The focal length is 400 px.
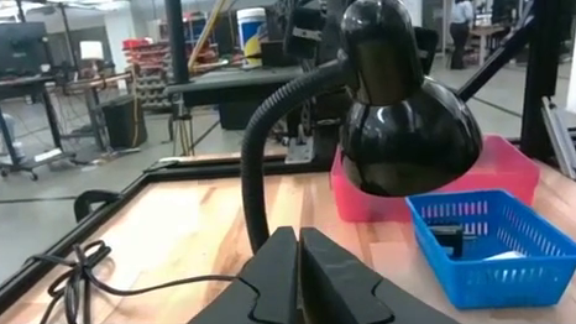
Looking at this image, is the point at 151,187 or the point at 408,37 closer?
the point at 408,37

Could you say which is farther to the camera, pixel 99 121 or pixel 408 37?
pixel 99 121

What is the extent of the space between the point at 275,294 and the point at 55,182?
11.266ft

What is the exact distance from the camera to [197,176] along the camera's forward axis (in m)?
0.834

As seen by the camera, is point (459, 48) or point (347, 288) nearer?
point (347, 288)

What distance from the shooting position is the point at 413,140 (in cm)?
33.6

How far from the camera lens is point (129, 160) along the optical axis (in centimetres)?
324.4

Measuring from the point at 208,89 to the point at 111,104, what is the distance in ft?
9.238

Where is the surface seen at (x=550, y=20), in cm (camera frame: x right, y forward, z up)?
(46.1, 74.0, 24.9)

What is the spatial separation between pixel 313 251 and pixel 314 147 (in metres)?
0.747

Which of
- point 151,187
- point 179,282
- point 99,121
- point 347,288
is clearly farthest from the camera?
point 99,121

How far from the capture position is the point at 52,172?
3.193 meters

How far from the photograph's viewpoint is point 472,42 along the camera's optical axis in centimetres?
415.8

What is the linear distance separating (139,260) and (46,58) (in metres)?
3.923

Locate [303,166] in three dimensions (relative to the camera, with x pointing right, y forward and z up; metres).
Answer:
(0.029, 0.816, -0.009)

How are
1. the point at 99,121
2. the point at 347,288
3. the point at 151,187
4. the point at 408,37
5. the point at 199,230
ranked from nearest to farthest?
the point at 347,288 < the point at 408,37 < the point at 199,230 < the point at 151,187 < the point at 99,121

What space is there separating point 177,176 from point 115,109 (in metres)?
3.136

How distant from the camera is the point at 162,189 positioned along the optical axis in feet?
2.554

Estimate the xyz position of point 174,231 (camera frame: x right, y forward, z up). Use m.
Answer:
(-0.179, 0.617, -0.110)

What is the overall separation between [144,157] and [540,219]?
10.464ft

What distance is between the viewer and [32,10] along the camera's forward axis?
394.5cm

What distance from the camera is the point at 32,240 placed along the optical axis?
2.157 m

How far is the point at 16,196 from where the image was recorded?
9.249 ft
